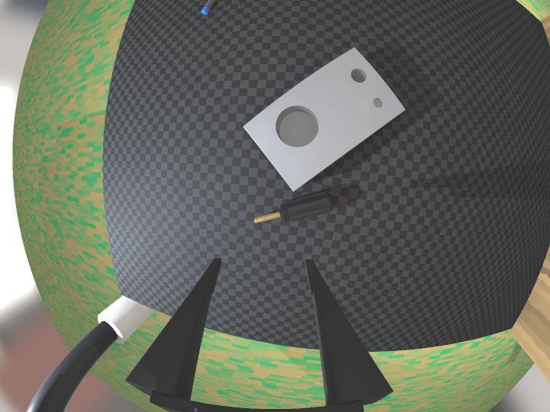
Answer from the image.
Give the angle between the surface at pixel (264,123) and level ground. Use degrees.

Around 0°.

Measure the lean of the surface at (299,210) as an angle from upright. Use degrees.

Around 84°.

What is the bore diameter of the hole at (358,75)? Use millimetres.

Around 15 millimeters.

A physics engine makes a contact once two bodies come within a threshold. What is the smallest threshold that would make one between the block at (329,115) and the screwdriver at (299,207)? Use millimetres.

Around 10 millimeters.

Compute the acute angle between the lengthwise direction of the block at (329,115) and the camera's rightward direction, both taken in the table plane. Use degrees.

Around 38°.

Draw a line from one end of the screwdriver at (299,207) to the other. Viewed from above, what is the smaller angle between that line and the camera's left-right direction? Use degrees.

Around 17°.

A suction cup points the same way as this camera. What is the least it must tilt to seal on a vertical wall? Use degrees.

Around 75°.

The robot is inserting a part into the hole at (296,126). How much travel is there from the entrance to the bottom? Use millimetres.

Around 26 millimeters.

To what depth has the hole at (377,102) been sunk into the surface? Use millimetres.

Around 5 millimeters.

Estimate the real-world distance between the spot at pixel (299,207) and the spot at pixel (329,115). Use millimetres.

Around 94 millimeters.

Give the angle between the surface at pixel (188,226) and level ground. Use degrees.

Around 0°.

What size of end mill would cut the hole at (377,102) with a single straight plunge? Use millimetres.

Around 10 millimeters.

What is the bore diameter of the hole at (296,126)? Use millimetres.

Around 39 millimeters.

